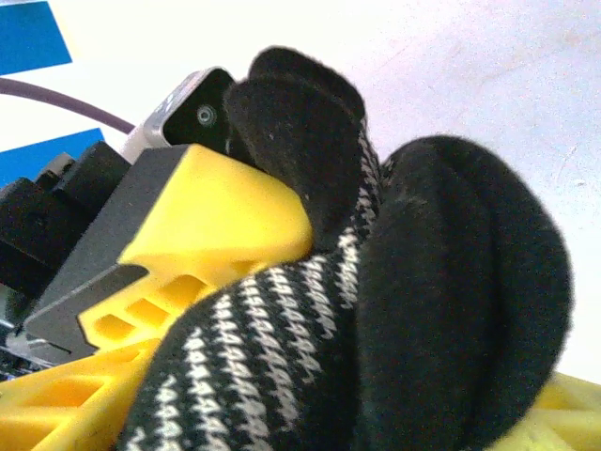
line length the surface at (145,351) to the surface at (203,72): 12.4 cm
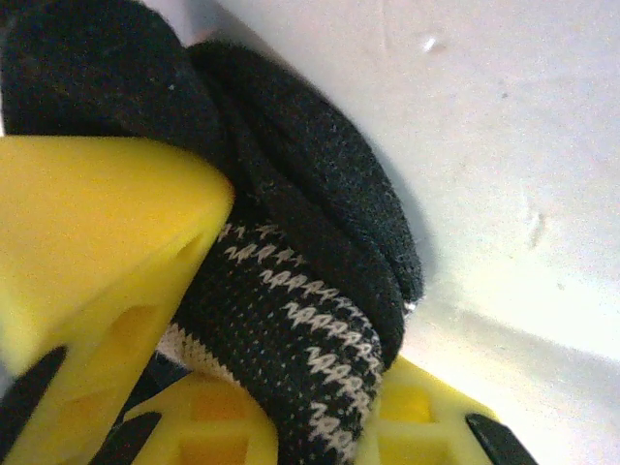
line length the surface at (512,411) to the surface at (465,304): 4.0 cm
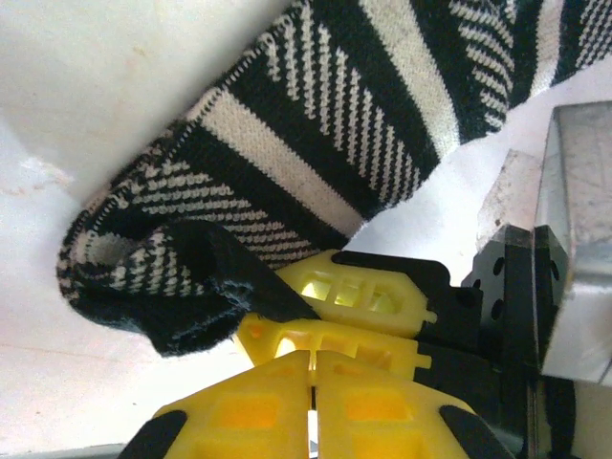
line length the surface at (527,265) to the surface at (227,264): 8.9 cm
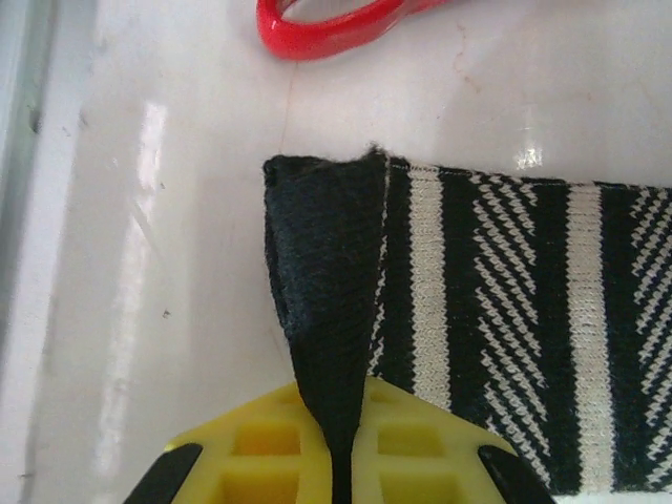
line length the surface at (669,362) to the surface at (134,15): 17.8 cm
